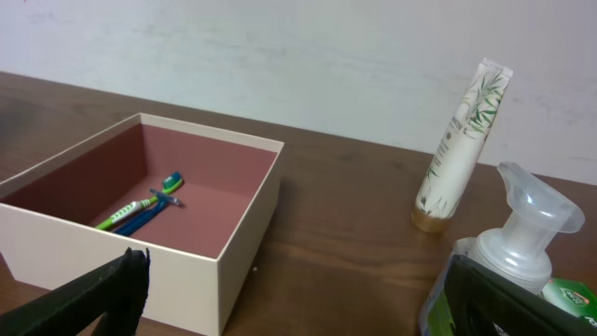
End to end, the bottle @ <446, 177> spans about 203 millimeters.
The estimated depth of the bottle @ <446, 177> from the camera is 339 millimeters.
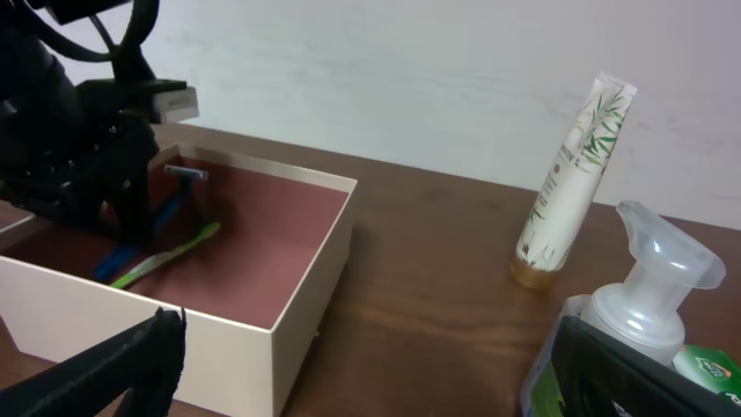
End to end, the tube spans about 204 millimeters.
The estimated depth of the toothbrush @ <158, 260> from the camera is 344 millimeters.
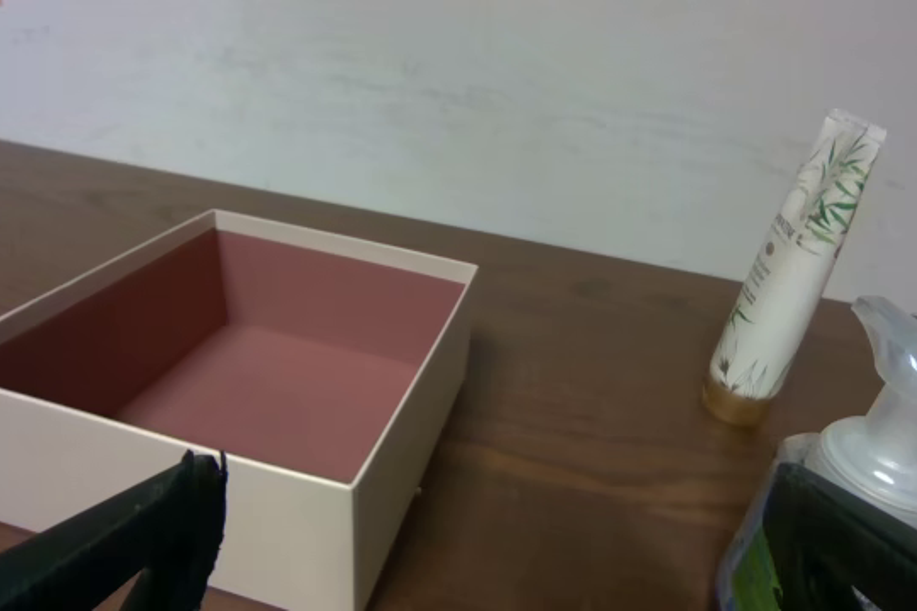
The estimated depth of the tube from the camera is 335 millimeters.
